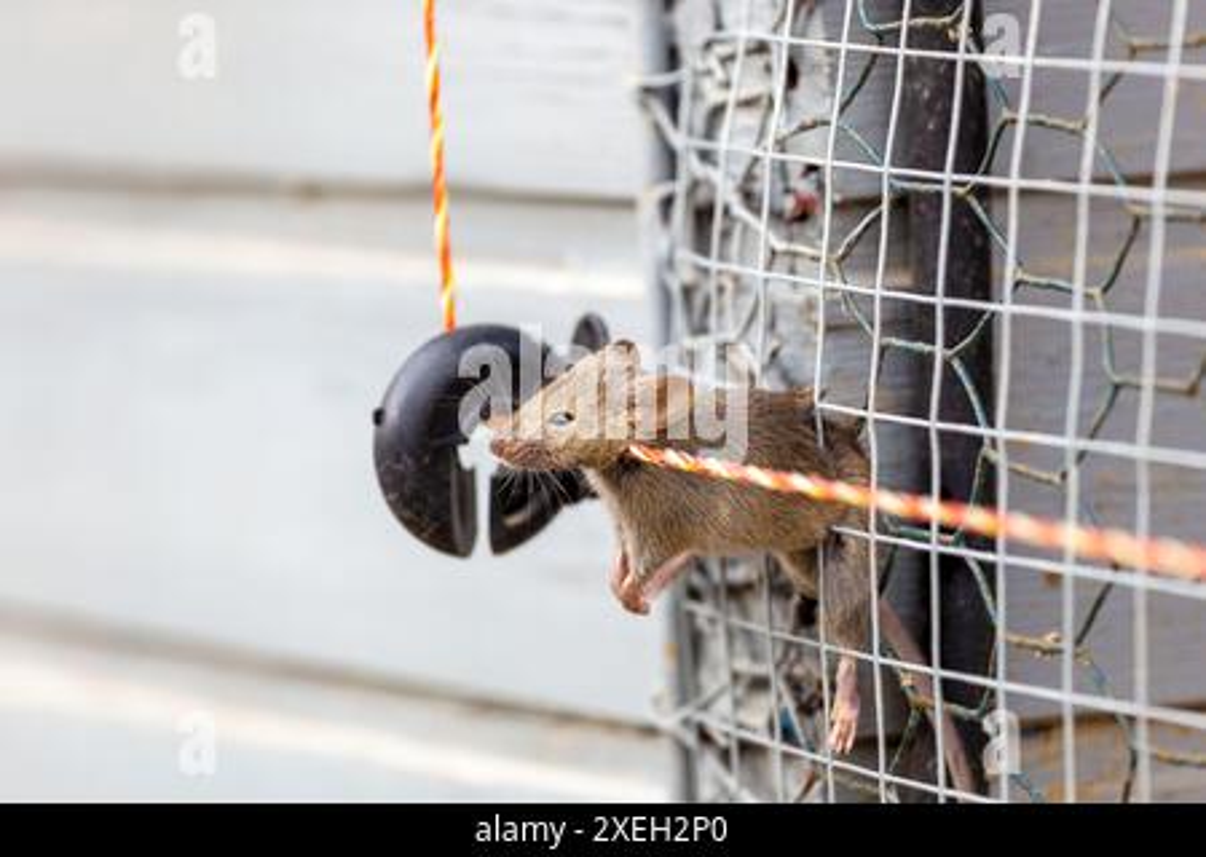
The camera is separated from the brown mouse at (714, 507) by seventeen inches.
